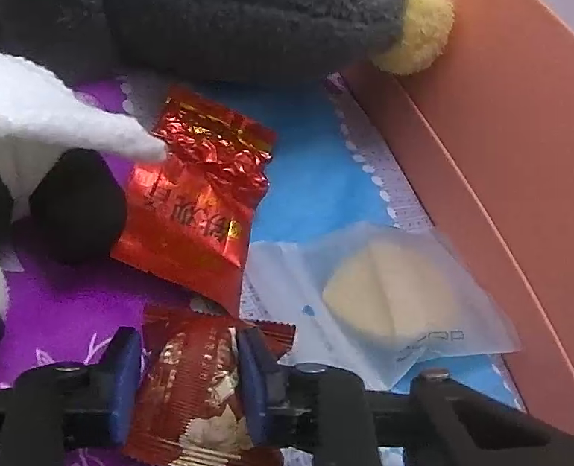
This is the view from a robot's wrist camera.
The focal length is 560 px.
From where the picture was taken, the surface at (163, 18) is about 20.9 cm away.
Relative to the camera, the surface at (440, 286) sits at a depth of 22.6 cm.
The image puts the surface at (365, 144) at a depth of 29.2 cm.
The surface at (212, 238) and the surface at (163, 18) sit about 9.1 cm from each other.
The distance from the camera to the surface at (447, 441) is 7.9 cm.
